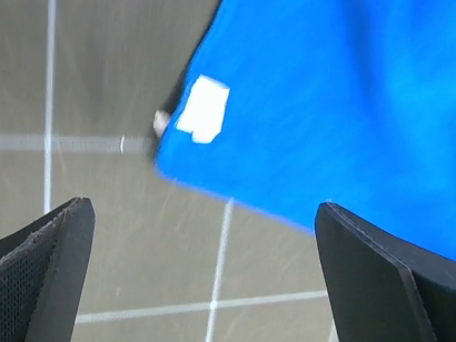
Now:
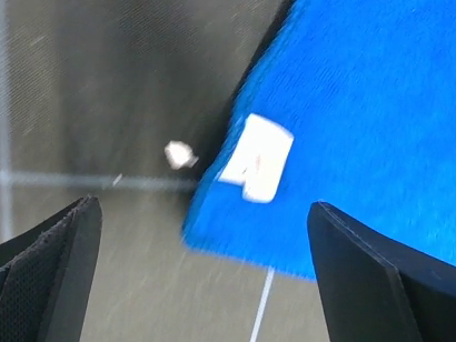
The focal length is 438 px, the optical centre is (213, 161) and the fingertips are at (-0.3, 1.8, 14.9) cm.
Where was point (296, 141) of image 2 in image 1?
[231, 93]
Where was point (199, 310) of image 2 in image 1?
[180, 241]
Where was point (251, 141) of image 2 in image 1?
[198, 96]
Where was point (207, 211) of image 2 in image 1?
[170, 153]
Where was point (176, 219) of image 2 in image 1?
[150, 160]
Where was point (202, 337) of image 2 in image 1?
[183, 264]
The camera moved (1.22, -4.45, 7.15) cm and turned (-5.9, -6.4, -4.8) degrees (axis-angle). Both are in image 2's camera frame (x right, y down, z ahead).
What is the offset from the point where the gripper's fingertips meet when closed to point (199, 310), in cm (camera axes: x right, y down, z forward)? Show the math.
Match in image 1: (180, 241)
Lens distortion: small
Corrected for the turn = (180, 241) rotated by (5.9, 6.4, 4.8) degrees = (224, 194)
Disparity in y = 194 - 310 = -116 px
Pixels from centre = 194 - 161 = 33 px
Depth = (focal length * move down - pixels from centre * move ahead) / disparity = (438 * (-4.45) - 33 * 7.15) / (-116) = (-1949.1 - 235.95) / (-116) = -2185.05 / (-116) = 18.8 cm
Right of the camera = (x - centre x) * depth / focal length = (199 - 213) * 18.8 / 438 = -0.6 cm
Down from the camera = (y - centre y) * depth / focal length = (310 - 161) * 18.8 / 438 = 6.4 cm
Offset = (right, down, depth) - fingertips = (-0.6, 6.4, 18.8) - (-0.3, 1.8, 14.9) = (-0.3, 4.6, 3.9) cm
Between the fingers? no
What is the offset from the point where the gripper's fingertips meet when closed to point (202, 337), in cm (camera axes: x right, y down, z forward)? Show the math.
Match in image 1: (183, 264)
Lens distortion: small
Corrected for the turn = (183, 264) rotated by (5.9, 6.4, 4.8) degrees = (226, 216)
Disparity in y = 216 - 337 = -121 px
Pixels from centre = 216 - 161 = 55 px
Depth = (focal length * move down - pixels from centre * move ahead) / disparity = (438 * (-4.45) - 55 * 7.15) / (-121) = (-1949.1 - 393.25) / (-121) = -2342.35 / (-121) = 19.4 cm
Right of the camera = (x - centre x) * depth / focal length = (202 - 213) * 19.4 / 438 = -0.5 cm
Down from the camera = (y - centre y) * depth / focal length = (337 - 161) * 19.4 / 438 = 7.8 cm
Offset = (right, down, depth) - fingertips = (-0.5, 7.8, 19.4) - (-0.3, 1.8, 14.9) = (-0.2, 6.0, 4.5) cm
Between the fingers? no
